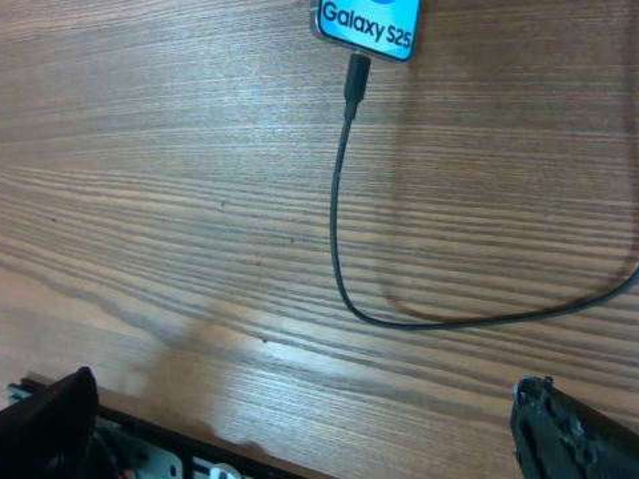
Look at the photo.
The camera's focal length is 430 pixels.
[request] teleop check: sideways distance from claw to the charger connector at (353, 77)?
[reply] 2.8 cm to the right
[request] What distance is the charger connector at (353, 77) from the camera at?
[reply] approx. 26.5 cm
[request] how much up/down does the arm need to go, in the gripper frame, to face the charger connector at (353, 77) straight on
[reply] 5.1 cm up
